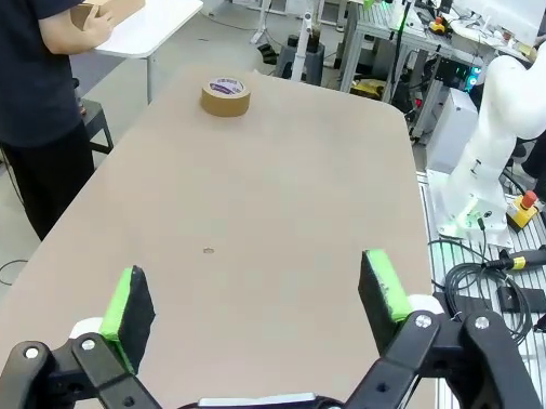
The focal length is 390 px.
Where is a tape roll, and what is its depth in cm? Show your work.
Pixel: (224, 94)
Endpoints: (201, 96), (250, 96)
Size in pixels = 250 − 201 = 49 px
True size ≈ 10.6 cm
Depth = focal length × true size ÷ size in pixels = 390 × 10.6 ÷ 49 = 84.4 cm
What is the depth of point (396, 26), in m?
2.086
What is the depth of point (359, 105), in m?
0.940
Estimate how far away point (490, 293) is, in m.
0.679
